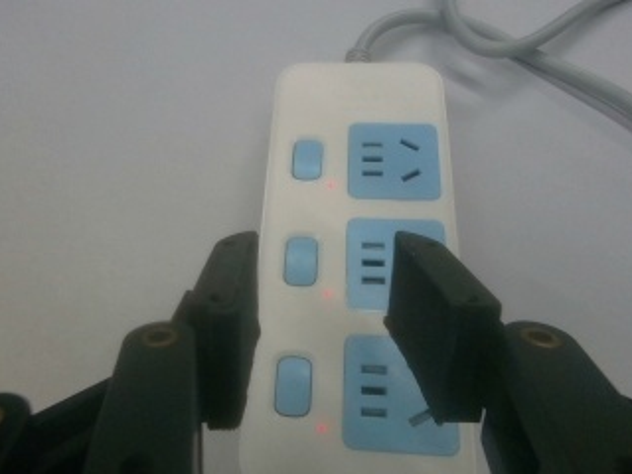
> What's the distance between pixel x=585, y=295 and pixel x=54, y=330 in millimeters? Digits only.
216
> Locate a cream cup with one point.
Not in the image.
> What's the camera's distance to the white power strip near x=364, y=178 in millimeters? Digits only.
163
